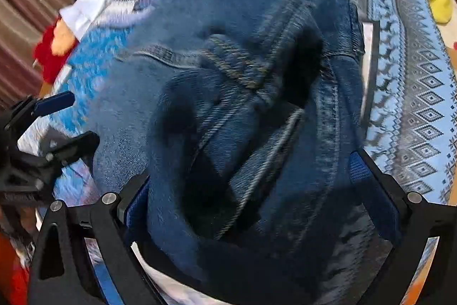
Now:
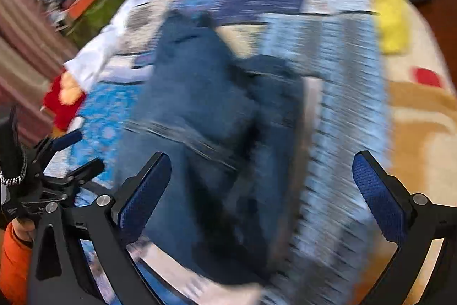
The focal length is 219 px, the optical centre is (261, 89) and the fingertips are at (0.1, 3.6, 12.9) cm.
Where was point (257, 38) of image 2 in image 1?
out of view
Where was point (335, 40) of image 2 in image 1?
out of view
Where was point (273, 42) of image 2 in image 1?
out of view
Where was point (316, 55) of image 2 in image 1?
[366, 2]
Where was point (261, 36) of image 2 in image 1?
out of view
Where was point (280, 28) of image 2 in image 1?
out of view
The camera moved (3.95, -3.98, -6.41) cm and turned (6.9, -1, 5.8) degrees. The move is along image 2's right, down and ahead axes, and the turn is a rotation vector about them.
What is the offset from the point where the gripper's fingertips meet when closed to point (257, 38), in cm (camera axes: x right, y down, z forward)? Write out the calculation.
In image 1: out of view, so can't triangulate
Depth by eye ≈ 32.9 cm
Right of the camera ≈ -0.5 cm
Down from the camera ≈ -7.8 cm
Offset = (right, down, depth) − fingertips = (-0.5, -7.8, 32.9) − (0.1, 3.6, 12.9) = (-0.6, -11.4, 20.0) cm
Would closing now pinch that exact spot? no
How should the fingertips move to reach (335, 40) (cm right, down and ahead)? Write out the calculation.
In image 1: out of view, so can't triangulate
Depth by eye ≈ 30.2 cm
Right of the camera ≈ 10.9 cm
Down from the camera ≈ -7.1 cm
Offset = (right, down, depth) − fingertips = (10.9, -7.1, 30.2) − (0.1, 3.6, 12.9) = (10.8, -10.7, 17.3) cm
Would closing now pinch that exact spot? no
